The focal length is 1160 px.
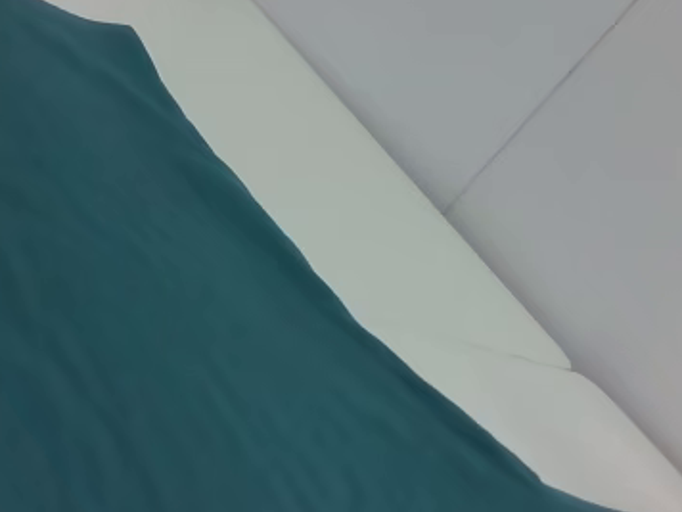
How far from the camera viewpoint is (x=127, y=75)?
2.406 ft

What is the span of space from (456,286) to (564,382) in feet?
0.352

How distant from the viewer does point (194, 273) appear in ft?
1.887

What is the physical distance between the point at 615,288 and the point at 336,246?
309 mm

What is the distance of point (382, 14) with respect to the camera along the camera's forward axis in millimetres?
1154

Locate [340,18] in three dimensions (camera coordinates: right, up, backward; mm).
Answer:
(-1, 240, -1183)

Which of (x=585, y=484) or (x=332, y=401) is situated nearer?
(x=332, y=401)

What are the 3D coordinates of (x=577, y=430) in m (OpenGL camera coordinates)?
(0.162, -0.121, -0.830)

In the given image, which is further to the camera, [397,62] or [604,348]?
[397,62]

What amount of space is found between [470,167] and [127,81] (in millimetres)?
434

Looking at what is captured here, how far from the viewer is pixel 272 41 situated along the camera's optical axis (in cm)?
115.7

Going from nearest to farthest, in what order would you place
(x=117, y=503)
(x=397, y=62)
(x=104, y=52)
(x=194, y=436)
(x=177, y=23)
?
(x=117, y=503), (x=194, y=436), (x=104, y=52), (x=177, y=23), (x=397, y=62)

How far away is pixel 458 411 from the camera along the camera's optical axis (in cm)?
67.1

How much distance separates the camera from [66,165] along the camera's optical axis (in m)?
0.570

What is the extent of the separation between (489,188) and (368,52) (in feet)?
0.652

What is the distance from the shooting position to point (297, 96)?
104.4 cm

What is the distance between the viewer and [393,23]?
114.6 cm

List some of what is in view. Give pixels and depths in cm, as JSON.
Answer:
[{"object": "shirt", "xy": [16, 353], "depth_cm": 41.1}]
